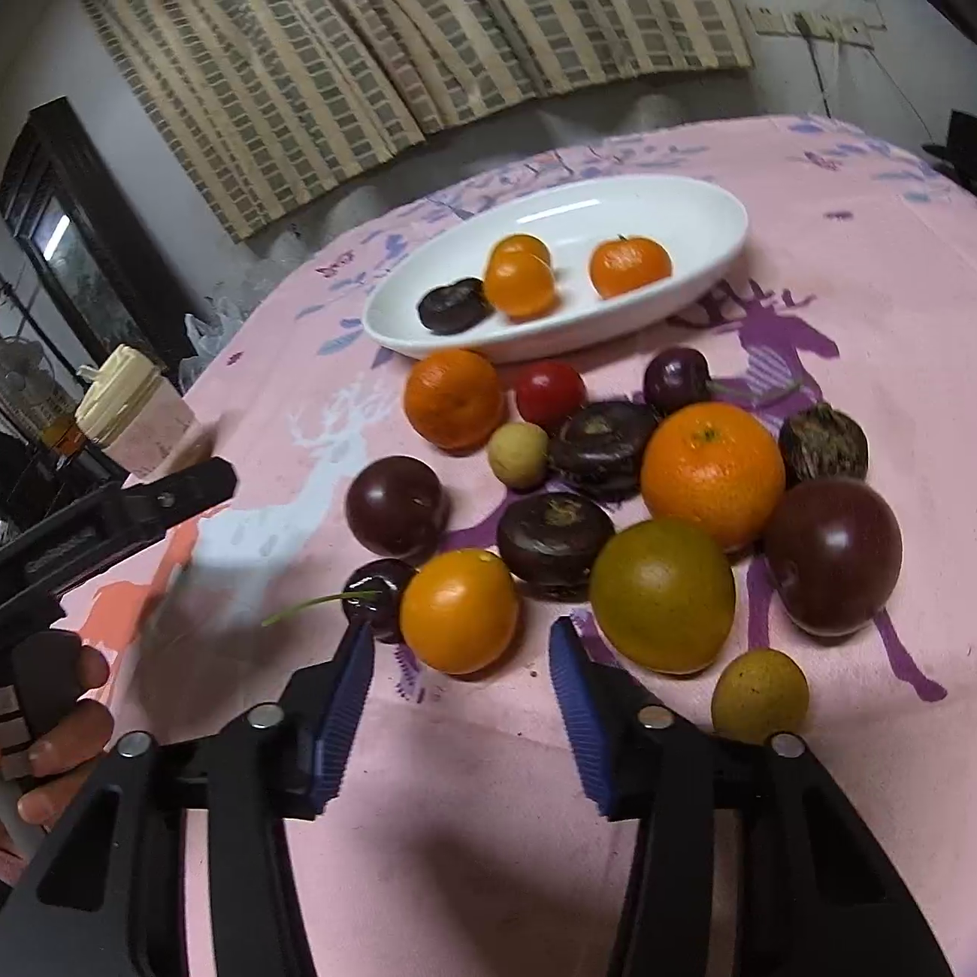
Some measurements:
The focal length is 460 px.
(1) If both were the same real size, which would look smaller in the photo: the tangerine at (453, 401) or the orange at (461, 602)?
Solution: the tangerine
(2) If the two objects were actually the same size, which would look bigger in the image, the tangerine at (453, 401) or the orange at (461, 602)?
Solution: the orange
